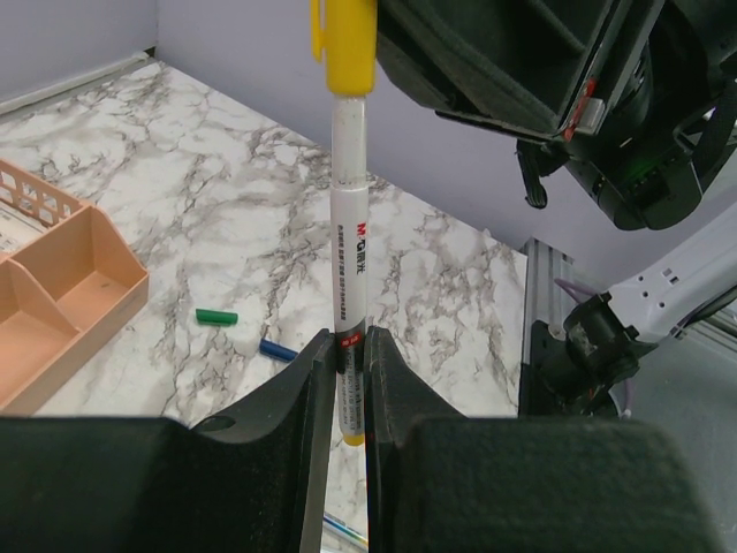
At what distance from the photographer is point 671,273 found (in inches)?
17.52

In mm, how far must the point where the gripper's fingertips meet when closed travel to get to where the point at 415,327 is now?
425

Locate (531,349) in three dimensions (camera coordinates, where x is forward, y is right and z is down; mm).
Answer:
(618, 218, 92)

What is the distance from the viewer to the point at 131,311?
0.424 meters

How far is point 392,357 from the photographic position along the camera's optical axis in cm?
11.3

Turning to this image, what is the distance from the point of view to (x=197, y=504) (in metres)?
0.040

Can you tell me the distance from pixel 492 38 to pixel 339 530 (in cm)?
37.7

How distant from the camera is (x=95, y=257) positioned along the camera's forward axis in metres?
0.432

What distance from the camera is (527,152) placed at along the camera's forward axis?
0.257 meters

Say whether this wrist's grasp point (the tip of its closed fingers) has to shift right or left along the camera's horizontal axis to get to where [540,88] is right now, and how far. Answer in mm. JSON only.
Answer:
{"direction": "right", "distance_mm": 56}

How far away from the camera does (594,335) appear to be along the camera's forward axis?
1.632 feet

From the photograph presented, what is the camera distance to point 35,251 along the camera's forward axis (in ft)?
1.155

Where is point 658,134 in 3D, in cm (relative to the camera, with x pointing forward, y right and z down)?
(23.3, 14.9, -7.7)

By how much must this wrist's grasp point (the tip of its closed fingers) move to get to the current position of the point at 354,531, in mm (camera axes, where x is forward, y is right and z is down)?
(225, -8, 189)

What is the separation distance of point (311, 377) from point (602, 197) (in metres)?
0.238

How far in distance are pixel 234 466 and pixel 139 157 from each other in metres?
0.632

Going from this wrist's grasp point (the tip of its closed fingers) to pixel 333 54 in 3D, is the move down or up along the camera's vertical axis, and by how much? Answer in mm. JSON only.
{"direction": "up", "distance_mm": 68}

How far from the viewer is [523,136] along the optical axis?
0.514 ft

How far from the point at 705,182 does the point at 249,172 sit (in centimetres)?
54.4

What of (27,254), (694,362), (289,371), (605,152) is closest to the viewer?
(289,371)

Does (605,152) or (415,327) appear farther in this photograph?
(415,327)

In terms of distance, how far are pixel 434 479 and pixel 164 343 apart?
1.469 ft

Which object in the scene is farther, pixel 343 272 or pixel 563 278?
pixel 563 278

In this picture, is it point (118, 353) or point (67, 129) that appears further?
point (67, 129)

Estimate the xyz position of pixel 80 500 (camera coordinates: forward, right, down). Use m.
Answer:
(0.030, -0.020, 0.015)

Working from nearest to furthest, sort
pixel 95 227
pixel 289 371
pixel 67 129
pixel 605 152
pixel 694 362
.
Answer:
pixel 289 371 → pixel 605 152 → pixel 95 227 → pixel 67 129 → pixel 694 362

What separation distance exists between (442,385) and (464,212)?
38.4 cm
